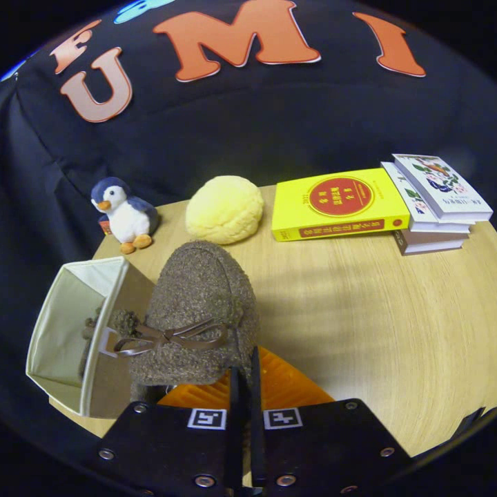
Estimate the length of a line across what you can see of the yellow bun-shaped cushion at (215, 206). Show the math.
Physical span ≈ 15.4 cm
Edges: (190, 199), (261, 219)
Apparent span = √((261 - 190)² + (219 - 199)²) = 74 px
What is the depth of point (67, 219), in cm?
77.3
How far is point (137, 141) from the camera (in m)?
0.60
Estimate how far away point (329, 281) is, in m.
0.37
